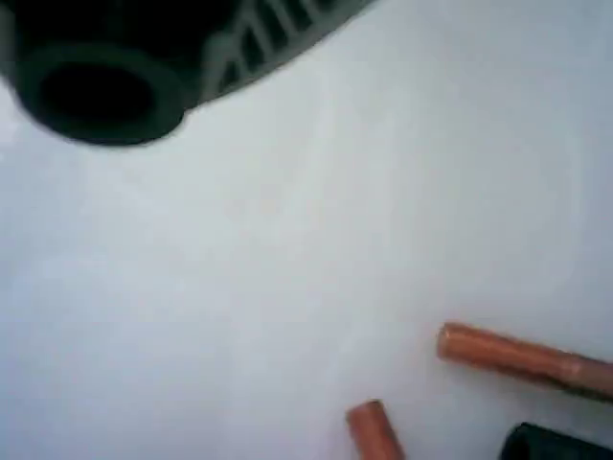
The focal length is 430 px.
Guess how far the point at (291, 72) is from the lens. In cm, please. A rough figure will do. 21 centimeters
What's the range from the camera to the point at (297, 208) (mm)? 228 millimeters
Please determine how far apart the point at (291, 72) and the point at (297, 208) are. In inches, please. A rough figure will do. 3 inches
